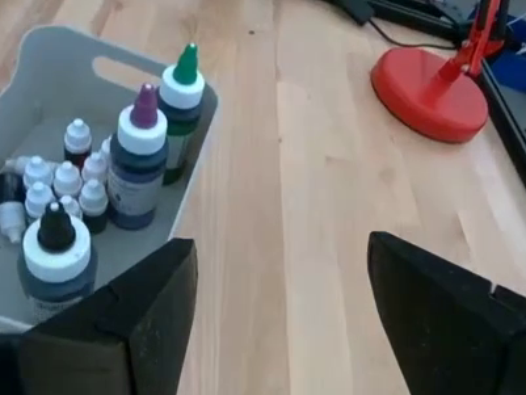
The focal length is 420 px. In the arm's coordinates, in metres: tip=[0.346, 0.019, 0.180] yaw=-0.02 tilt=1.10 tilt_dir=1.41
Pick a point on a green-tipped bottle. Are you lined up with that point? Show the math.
Green-tipped bottle: pixel (184, 97)
Where the gripper would land if it went straight down: below the picture
Offset right in the picture ≈ -0.026 m
Offset up in the picture ≈ 0.155 m
Picture right, in the arm's axes = (cos(yaw), sin(yaw)) = (cos(-0.02), sin(-0.02)) = (1.000, -0.020)
Picture up, in the arm's axes = (-sin(yaw), cos(yaw)) = (0.020, 1.000)
Move = offset right × picture right + offset up × picture up = -0.026 × (1.000, -0.020) + 0.155 × (0.020, 1.000) = (-0.023, 0.156) m
Target = tip + move = (0.346, 0.019) + (-0.023, 0.156) = (0.323, 0.175) m
Distance to move = √((-0.023)² + 0.156²) = 0.158 m
Lined up (within 0.02 m)? 0.158 ≥ 0.02, so no
